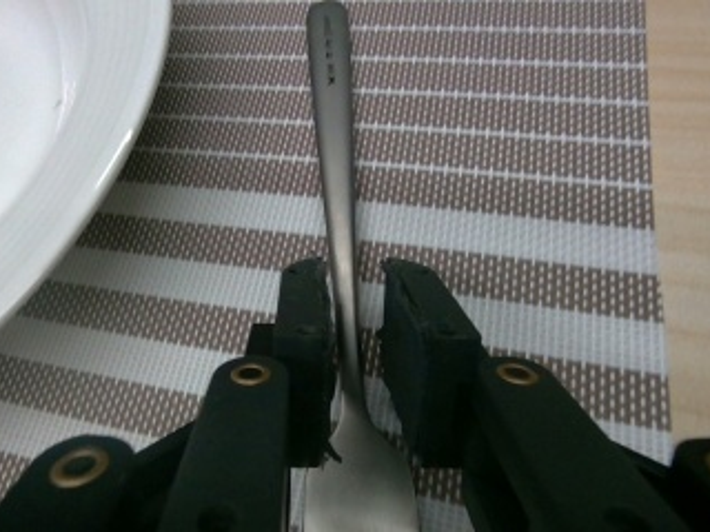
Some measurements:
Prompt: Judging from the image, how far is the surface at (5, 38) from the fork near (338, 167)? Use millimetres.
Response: 132 mm.

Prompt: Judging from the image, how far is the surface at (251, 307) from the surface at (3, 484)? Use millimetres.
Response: 74 mm.

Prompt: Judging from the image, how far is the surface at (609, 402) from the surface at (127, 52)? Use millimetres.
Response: 136 mm.

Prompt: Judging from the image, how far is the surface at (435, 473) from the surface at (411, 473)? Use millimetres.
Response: 4 mm.

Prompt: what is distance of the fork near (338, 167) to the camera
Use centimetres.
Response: 12.8 cm.

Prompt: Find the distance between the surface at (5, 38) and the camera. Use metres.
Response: 0.157 m.

